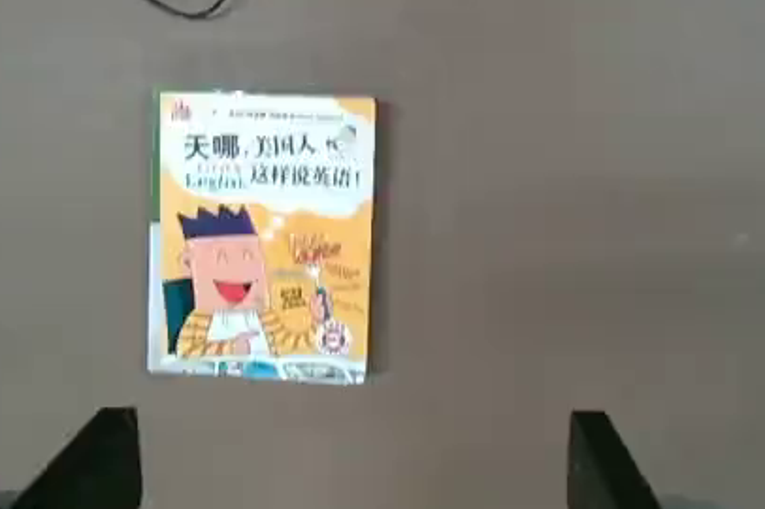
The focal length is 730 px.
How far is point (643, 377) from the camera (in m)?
0.63
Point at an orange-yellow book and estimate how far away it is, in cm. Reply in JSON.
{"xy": [264, 236], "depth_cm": 60.3}
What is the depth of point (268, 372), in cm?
61.6
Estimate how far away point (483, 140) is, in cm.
61.8
